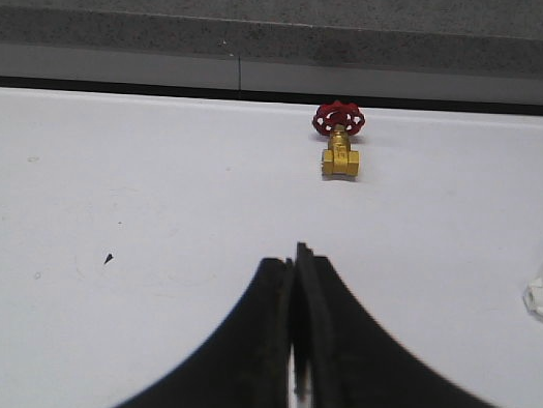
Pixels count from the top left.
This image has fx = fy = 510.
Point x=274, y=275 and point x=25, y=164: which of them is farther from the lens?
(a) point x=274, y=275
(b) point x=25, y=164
b
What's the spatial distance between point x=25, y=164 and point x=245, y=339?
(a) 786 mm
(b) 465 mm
b
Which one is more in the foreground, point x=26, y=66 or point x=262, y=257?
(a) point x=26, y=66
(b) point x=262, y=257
b
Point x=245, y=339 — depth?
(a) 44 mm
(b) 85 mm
b
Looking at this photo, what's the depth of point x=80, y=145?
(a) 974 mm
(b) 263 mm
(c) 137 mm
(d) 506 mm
d
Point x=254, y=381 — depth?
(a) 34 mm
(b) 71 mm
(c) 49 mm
b
